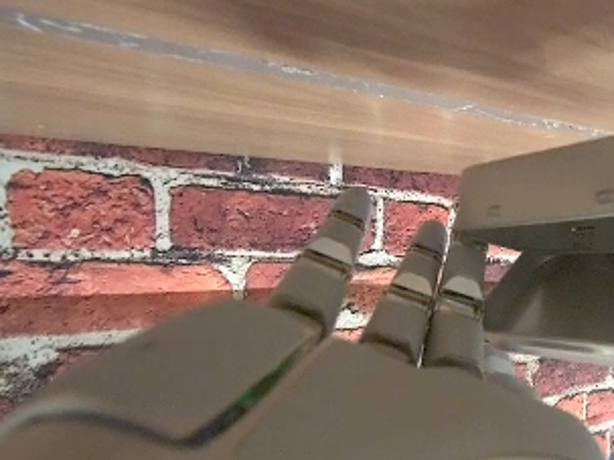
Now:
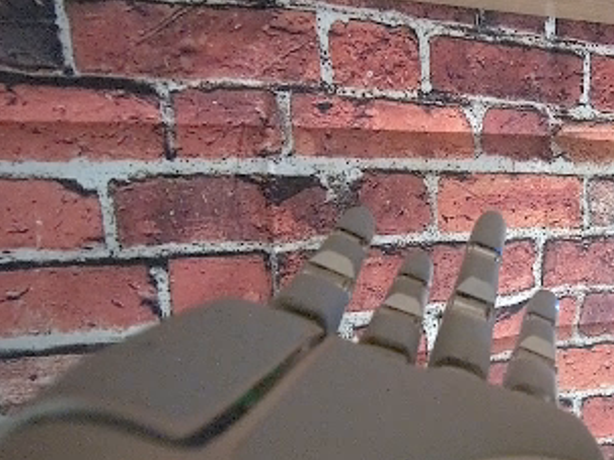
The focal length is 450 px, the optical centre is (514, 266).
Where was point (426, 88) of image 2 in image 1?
[163, 245]
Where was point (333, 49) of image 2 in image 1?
[14, 205]
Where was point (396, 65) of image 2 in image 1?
[117, 221]
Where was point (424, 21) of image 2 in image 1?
[163, 169]
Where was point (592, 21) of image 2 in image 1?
[385, 167]
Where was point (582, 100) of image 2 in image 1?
[374, 246]
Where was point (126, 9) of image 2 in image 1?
out of view
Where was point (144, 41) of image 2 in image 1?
out of view
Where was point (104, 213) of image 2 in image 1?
out of view
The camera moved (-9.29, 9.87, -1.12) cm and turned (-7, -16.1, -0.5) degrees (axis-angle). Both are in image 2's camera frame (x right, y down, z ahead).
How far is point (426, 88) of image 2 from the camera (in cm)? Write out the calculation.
Match in image 1: (163, 245)
Lens distortion: small, but non-square pixels can throw off triangulation
Depth by eye ≈ 46.4 cm
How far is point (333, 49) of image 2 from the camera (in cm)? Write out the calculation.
Match in image 1: (14, 205)
Lens distortion: small, but non-square pixels can throw off triangulation
Depth by eye ≈ 42.7 cm
